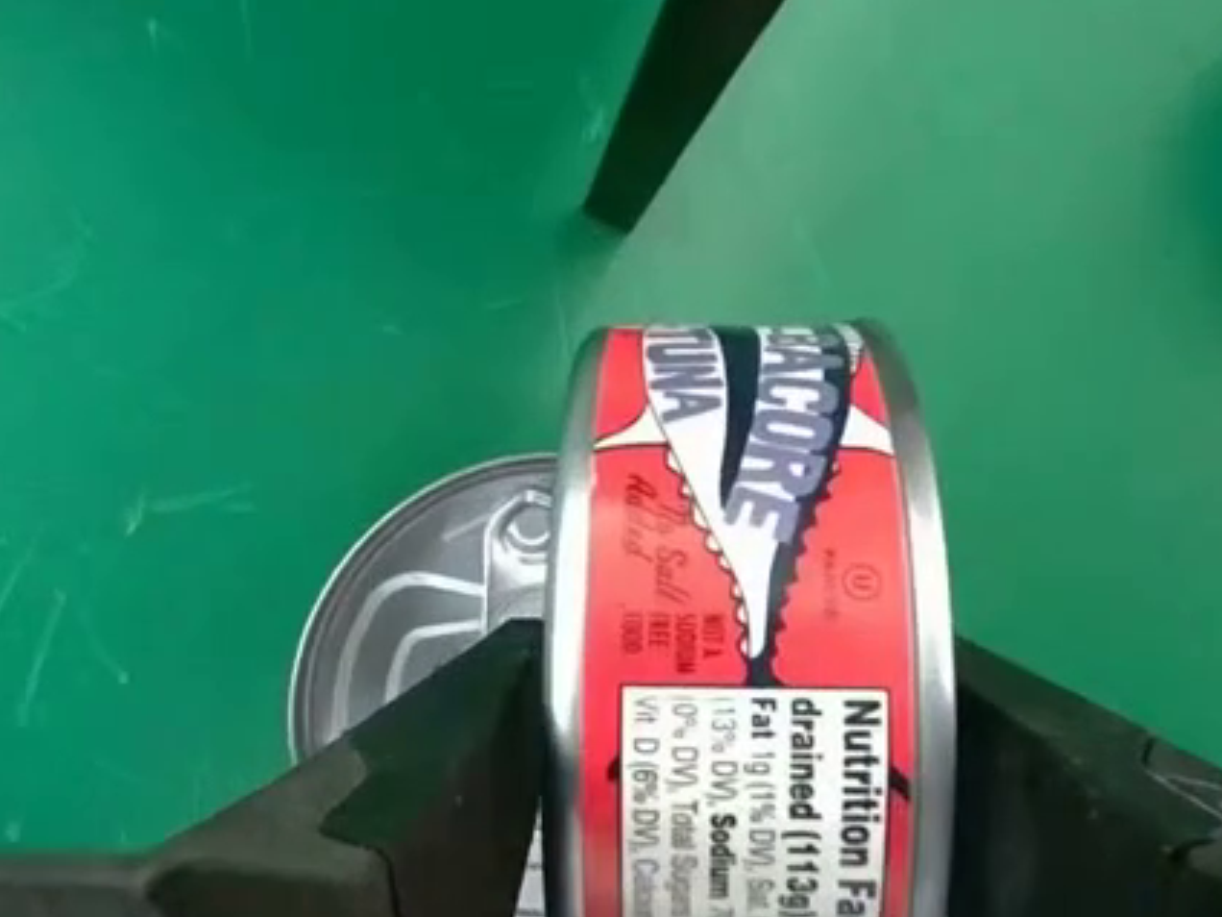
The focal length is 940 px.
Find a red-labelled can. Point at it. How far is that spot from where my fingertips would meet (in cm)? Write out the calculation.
Where the fingertips would meet: pixel (720, 656), depth ~ 11.0 cm
Red-labelled can: pixel (747, 658), depth ~ 7.6 cm
Ahead = object depth - fingertip depth = 7.6 - 11.0 = -3.4 cm
Right of the fingertips ~ -0.1 cm
Down from the fingertips ~ -0.6 cm
Distance = sqrt(ahead**2 + right**2 + down**2) = sqrt((-3.4)**2 + (-0.1)**2 + (-0.6)**2) = 3.5 cm
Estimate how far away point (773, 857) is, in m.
0.07
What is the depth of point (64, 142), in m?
0.17
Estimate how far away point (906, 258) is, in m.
0.20
